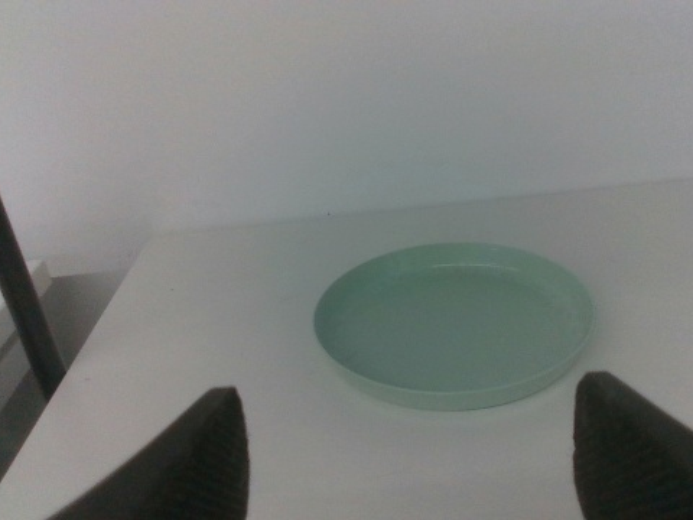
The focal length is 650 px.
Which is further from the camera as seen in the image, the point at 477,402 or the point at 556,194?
the point at 556,194

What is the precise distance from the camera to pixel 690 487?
76 millimetres

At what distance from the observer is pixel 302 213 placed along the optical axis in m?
0.668

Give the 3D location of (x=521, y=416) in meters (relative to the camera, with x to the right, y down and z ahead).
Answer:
(0.100, 0.089, 0.366)

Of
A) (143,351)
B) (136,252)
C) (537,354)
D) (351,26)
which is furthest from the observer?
(136,252)

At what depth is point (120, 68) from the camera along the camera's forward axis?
0.603 m

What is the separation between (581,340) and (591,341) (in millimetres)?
16

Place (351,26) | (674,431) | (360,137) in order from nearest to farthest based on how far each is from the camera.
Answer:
(674,431), (351,26), (360,137)

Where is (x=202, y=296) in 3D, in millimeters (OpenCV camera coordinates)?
(-118, 30, 548)

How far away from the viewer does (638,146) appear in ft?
2.062

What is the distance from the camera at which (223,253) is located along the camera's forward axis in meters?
0.622

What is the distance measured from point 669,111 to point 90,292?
61.3 cm

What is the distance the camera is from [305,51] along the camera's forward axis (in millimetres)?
594

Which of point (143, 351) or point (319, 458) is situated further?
point (143, 351)

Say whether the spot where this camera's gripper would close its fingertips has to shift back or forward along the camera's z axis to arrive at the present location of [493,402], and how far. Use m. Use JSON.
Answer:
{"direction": "forward", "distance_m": 0.251}

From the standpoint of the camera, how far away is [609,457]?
0.099m

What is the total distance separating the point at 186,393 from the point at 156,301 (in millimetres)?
142

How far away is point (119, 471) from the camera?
9.0 cm

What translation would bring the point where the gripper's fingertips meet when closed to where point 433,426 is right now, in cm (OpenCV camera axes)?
(3.7, 6.4, 25.0)

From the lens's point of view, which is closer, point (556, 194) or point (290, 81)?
point (290, 81)

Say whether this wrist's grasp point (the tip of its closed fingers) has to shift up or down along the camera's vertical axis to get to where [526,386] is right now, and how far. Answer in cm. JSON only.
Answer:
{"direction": "down", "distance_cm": 4.1}

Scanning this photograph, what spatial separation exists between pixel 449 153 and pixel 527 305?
8.65 inches

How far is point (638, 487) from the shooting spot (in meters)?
0.090

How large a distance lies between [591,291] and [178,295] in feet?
1.088

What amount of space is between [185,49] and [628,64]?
1.326 ft

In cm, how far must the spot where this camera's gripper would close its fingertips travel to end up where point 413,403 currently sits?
26.7

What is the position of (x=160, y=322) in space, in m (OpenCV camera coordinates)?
(-0.142, 0.048, 0.517)
